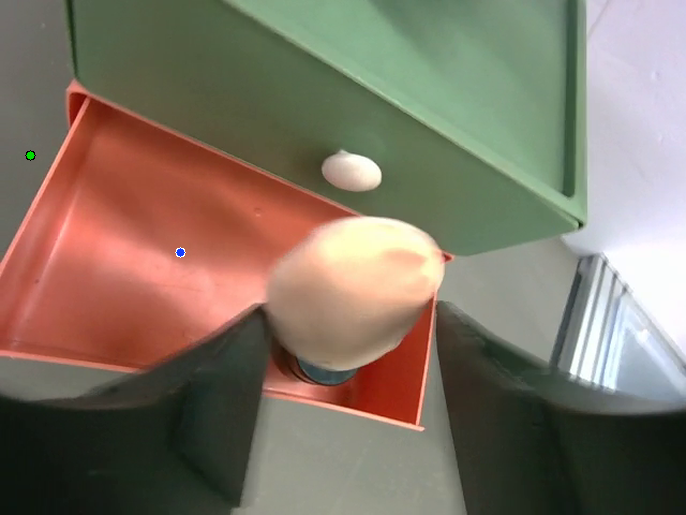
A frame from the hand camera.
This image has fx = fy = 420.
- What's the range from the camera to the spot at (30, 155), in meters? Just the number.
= 0.252
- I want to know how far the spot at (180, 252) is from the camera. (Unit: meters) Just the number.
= 0.216
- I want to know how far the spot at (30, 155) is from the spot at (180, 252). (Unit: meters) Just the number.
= 0.127
